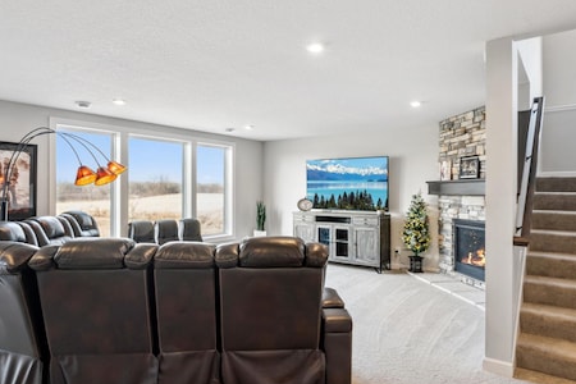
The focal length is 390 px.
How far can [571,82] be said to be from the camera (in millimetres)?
5319

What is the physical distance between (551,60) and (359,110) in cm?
293

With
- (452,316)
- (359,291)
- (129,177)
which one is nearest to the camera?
(452,316)

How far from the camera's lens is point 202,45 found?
9.54 ft

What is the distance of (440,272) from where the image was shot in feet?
20.7

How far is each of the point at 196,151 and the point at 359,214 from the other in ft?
10.7

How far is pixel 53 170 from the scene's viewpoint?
540 centimetres

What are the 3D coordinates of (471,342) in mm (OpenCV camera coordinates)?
(1637, 1325, 3556)

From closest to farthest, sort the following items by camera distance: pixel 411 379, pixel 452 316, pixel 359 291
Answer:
pixel 411 379 → pixel 452 316 → pixel 359 291

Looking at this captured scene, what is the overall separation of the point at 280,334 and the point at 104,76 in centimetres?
298

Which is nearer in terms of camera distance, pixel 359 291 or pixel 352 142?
pixel 359 291

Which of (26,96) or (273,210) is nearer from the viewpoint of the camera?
(26,96)

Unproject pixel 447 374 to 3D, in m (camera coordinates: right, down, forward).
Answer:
(1.18, 1.33, 2.97)

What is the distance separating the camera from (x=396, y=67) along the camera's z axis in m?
3.42

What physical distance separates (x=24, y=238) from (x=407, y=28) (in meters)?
4.29

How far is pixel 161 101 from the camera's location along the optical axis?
4880mm

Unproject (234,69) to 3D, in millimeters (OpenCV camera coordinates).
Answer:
(-488, -1134, 3526)

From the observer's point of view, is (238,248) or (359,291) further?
(359,291)

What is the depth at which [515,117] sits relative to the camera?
9.10 feet

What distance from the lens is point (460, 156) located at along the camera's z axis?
5.65 m

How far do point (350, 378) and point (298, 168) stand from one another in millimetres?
6154

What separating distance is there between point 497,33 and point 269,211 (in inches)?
261

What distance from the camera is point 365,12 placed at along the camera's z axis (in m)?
2.31
